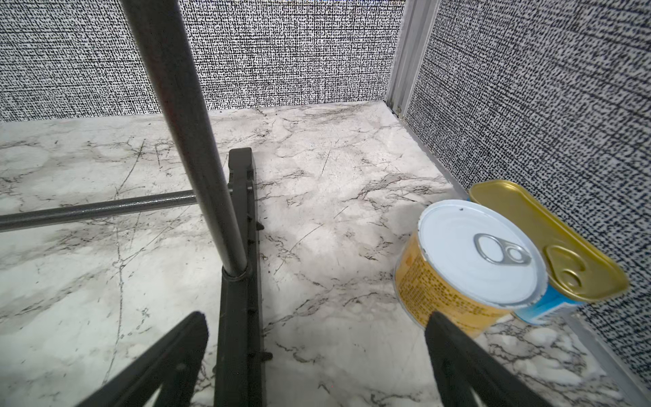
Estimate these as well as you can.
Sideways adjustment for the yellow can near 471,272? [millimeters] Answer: 91 right
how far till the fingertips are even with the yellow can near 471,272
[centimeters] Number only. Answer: 4.2
